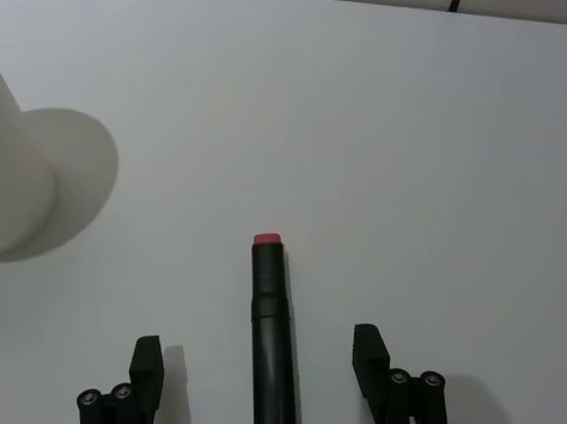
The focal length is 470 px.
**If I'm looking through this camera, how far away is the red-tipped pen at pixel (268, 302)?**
Around 19.2 centimeters.

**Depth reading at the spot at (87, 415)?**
It's about 13.3 centimeters away.

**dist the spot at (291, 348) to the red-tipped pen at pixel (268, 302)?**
Around 2.0 centimeters.

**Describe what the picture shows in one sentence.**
A black pen-like object with a reddish end lies on a white surface between two black gripper fingers, with part of a rounded white object at the left edge.

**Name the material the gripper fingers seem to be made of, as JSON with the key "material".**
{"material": "plastic"}

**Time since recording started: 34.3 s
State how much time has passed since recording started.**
34.3 seconds have passed since recording started.

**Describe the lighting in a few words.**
Dim, with soft shadows

